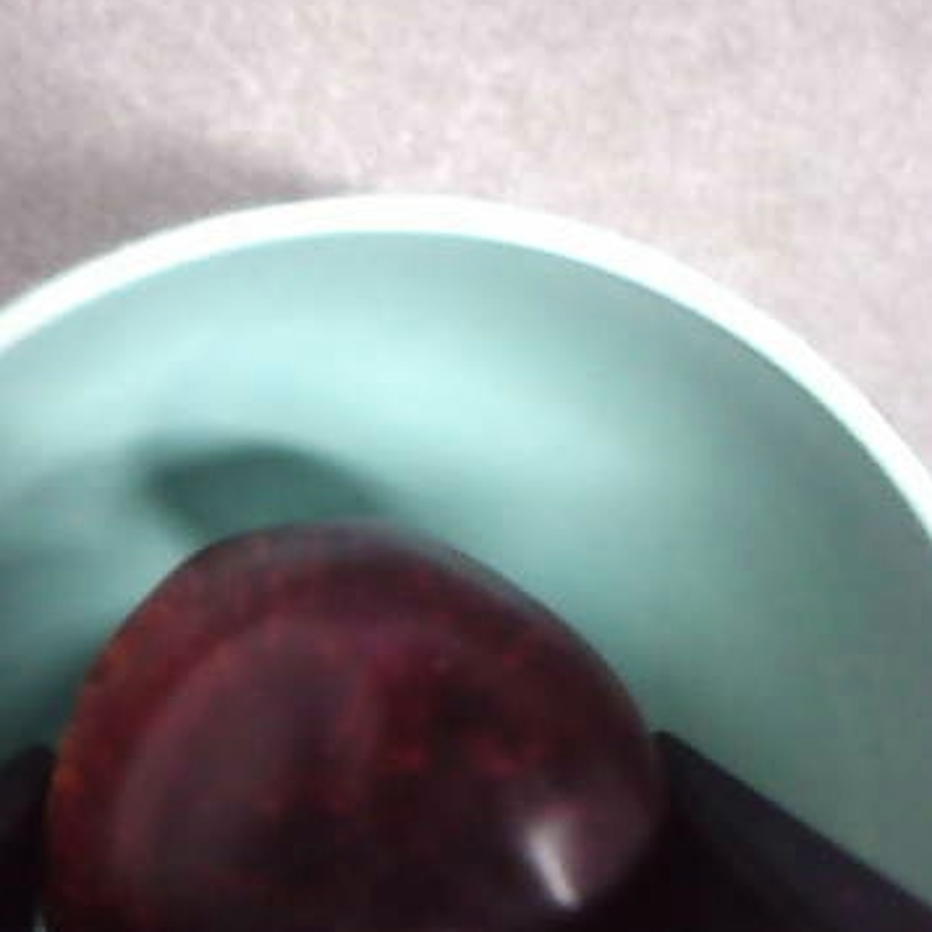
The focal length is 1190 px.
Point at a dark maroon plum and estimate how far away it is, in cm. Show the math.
Location: (362, 799)
Endpoints: (48, 819), (661, 819)
Apparent size = 661 - 48 = 613 px
True size ~ 5.5 cm
Depth = focal length * true size / apparent size = 1190 * 5.5 / 613 = 10.7 cm
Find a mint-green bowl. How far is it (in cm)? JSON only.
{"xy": [501, 380], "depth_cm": 13.6}
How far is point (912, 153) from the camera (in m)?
0.172
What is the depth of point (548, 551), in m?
0.154
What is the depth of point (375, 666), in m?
0.106
